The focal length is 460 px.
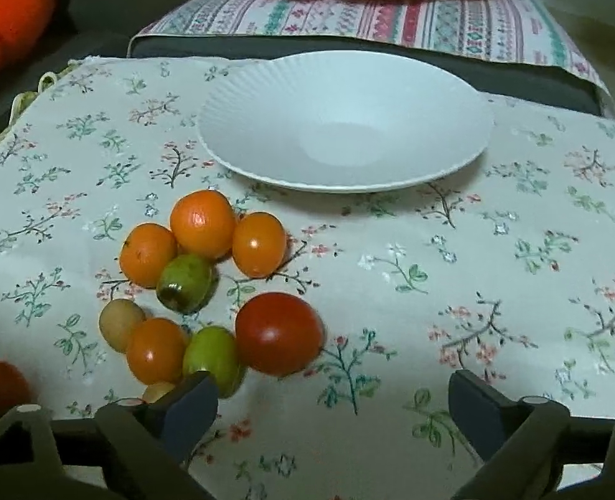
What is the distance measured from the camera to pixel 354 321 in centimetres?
23.5

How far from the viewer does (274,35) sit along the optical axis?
47.0cm

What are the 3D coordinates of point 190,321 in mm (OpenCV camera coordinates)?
(-64, 38, 246)

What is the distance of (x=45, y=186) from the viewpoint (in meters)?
0.350

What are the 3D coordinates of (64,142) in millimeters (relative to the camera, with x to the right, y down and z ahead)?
(-234, -105, 395)

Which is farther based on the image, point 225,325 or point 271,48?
point 271,48

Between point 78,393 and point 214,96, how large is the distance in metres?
0.236

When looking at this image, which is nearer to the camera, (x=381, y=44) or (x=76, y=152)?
(x=76, y=152)

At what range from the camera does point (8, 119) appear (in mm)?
431

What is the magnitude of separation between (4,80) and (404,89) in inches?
18.43

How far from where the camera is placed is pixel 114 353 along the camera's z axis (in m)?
0.233

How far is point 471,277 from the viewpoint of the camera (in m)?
0.255

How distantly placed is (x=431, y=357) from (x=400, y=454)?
5.4 centimetres

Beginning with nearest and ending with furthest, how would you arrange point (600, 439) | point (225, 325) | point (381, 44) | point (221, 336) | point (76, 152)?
point (600, 439) < point (221, 336) < point (225, 325) < point (76, 152) < point (381, 44)

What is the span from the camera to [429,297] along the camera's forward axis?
0.802 feet

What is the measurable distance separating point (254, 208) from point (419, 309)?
5.00 inches

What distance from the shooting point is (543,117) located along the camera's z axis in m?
0.386

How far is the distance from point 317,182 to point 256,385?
13.5 centimetres

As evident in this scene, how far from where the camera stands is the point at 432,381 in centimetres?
20.9

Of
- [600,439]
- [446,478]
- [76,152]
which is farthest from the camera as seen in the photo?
[76,152]

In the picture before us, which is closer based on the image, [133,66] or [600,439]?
[600,439]

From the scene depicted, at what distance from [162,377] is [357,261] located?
126mm

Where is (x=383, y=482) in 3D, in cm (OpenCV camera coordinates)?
(3.1, 9.6, 17.4)
